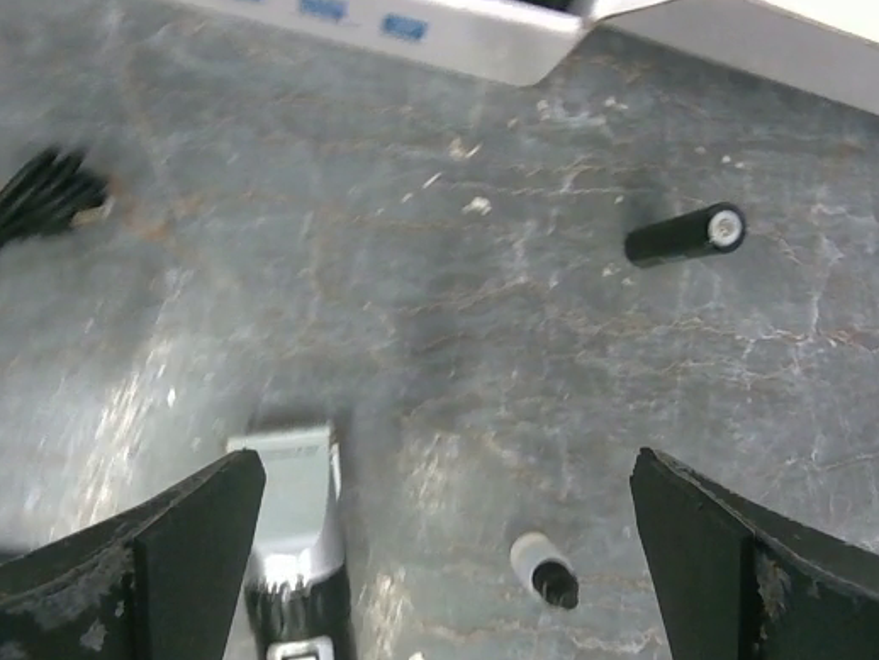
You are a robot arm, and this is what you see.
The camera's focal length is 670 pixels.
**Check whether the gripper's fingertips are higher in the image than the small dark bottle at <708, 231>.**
no

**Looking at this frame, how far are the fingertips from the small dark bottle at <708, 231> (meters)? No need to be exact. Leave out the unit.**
0.14

